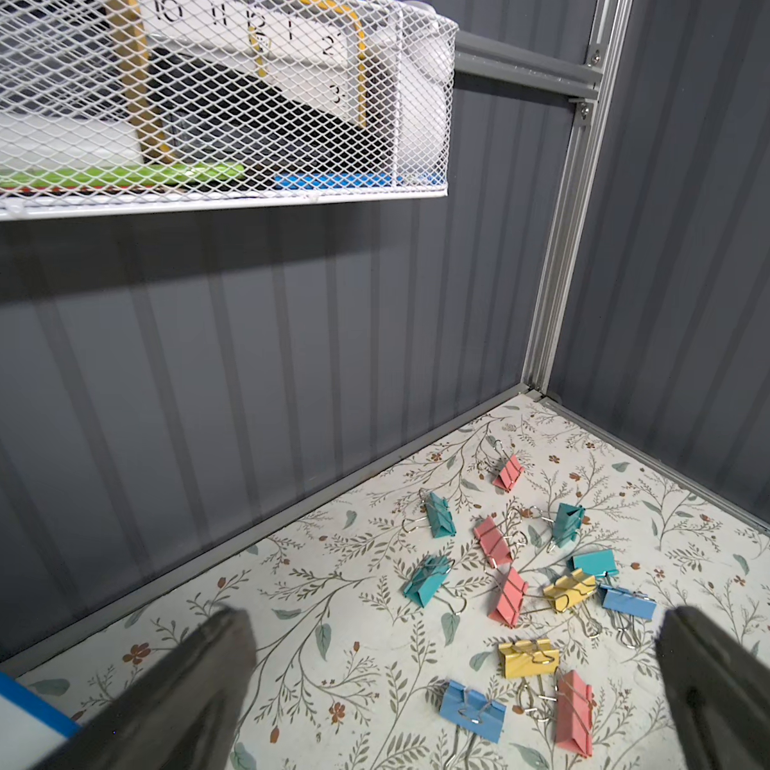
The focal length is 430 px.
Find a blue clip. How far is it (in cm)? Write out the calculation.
Location: (470, 710)
Edges: (444, 696), (502, 726)
Size in the image = sqrt((502 - 444)**2 + (726 - 696)**2) = 65 px
Actual size ~ 5.1 cm
Depth = focal length * actual size / size in the image = 430 * 5.1 / 65 = 33.7 cm
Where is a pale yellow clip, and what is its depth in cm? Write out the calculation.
Location: (529, 659)
Edges: (503, 660), (560, 654)
Size in the image = sqrt((560 - 503)**2 + (660 - 654)**2) = 57 px
Actual size ~ 5.2 cm
Depth = focal length * actual size / size in the image = 430 * 5.2 / 57 = 39.2 cm
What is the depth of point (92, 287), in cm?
31.5
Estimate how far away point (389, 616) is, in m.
0.417
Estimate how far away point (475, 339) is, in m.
0.683
